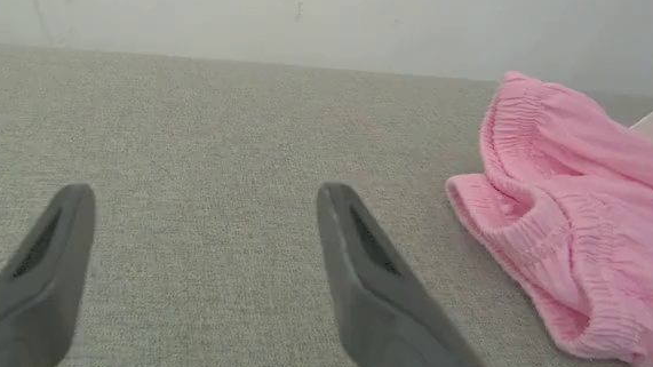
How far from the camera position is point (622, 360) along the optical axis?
9.45 inches

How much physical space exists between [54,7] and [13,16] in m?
0.045

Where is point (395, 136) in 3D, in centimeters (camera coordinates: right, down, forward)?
(4.1, -3.0, 35.9)

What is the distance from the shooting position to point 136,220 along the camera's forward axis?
243mm

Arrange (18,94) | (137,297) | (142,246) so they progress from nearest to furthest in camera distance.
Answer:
(137,297) < (142,246) < (18,94)

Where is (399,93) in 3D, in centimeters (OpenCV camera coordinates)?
(5.2, -6.7, 42.6)

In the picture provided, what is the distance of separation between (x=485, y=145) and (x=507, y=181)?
29 mm

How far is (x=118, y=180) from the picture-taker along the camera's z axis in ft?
0.865

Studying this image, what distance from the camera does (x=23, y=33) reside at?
54.3 cm

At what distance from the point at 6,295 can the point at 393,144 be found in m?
0.293

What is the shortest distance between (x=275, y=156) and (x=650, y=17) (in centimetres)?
57.9

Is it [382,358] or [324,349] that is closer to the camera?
[382,358]

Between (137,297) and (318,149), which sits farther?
(318,149)

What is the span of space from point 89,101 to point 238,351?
201mm

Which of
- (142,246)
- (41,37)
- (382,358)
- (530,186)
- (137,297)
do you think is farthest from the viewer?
(41,37)

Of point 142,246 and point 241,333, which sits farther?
point 142,246

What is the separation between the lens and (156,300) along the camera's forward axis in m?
0.211

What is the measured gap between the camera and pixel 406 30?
0.636 m

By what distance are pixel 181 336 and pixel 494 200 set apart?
0.505 ft

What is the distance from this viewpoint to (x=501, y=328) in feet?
0.797

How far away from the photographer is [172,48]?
588 millimetres

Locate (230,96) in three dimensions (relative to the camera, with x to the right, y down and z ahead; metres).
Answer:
(-0.064, -0.059, 0.370)

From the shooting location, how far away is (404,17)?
62.6 centimetres
